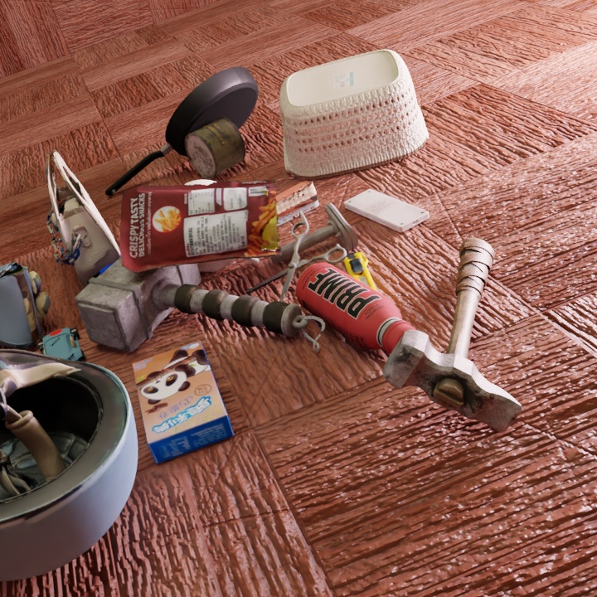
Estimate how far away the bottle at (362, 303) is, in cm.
85.8
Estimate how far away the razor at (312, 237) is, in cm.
105.6
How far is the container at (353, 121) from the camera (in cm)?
126.9
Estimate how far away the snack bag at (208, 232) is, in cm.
98.6
